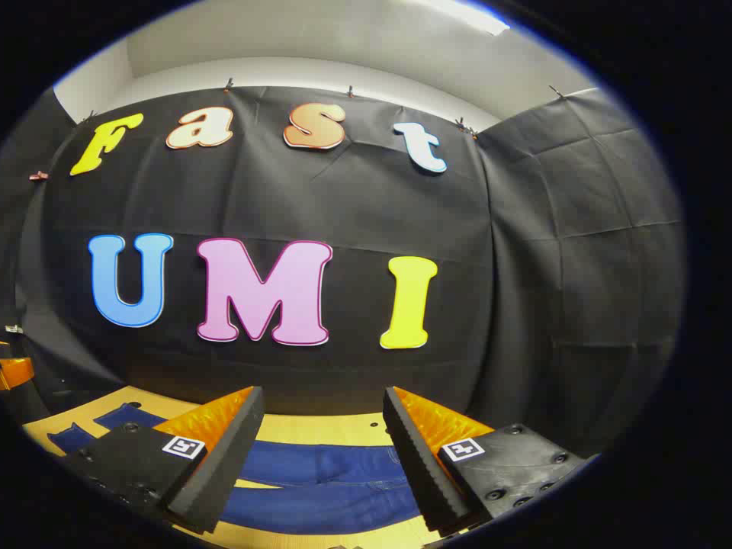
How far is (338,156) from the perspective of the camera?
708mm

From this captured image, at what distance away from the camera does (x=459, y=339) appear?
843 mm

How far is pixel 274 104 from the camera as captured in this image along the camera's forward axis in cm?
64.2

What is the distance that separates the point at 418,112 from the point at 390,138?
341 mm

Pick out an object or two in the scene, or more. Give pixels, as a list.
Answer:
- cuffs [77,438]
- jeans [321,480]

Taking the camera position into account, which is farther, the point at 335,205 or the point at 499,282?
the point at 499,282

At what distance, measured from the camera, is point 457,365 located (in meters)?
0.841

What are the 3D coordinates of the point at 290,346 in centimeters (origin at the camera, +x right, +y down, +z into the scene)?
(-20.7, 23.3, 63.8)

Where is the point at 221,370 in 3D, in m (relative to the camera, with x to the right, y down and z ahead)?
(-0.412, 0.326, 0.570)

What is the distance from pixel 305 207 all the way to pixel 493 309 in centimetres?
83.7

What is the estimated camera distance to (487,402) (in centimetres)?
77.0

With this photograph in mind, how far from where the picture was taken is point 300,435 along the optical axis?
0.562 meters

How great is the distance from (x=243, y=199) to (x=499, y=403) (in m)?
1.197

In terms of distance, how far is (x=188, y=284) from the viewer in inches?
20.95

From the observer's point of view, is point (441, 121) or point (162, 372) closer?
point (162, 372)

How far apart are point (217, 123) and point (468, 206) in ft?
3.299

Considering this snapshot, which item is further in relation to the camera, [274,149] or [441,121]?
[441,121]

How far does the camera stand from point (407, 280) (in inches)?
29.66
